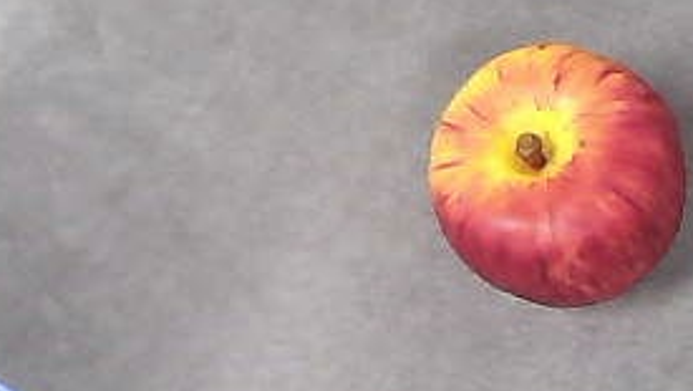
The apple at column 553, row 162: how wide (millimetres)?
I'd estimate 69 mm.
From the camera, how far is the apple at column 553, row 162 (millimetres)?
Estimated at 307 mm.
